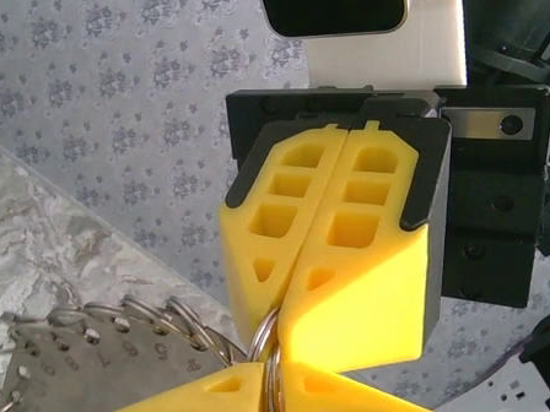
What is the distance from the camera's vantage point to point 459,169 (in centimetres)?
15.1

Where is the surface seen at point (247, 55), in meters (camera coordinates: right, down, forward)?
(-0.038, -0.204, 0.653)

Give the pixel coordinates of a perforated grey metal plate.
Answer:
(75, 390)

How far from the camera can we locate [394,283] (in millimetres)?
102

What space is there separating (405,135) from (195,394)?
85mm

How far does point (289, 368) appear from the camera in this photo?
0.085 metres

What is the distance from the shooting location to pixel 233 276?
0.360 feet

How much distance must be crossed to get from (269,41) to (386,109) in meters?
0.540

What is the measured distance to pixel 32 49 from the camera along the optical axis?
2.270ft

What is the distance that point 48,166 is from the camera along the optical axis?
0.772m

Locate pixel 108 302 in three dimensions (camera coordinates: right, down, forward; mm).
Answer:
(-217, 125, 622)

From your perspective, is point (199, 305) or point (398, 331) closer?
point (398, 331)

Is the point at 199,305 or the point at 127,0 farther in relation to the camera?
the point at 199,305

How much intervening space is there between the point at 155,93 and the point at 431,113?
2.021 ft

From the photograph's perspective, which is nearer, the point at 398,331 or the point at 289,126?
the point at 398,331

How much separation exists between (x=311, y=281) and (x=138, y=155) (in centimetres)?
68.4

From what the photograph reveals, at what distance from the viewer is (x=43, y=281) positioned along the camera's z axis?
1.900 feet

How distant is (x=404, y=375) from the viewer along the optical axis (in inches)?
33.41
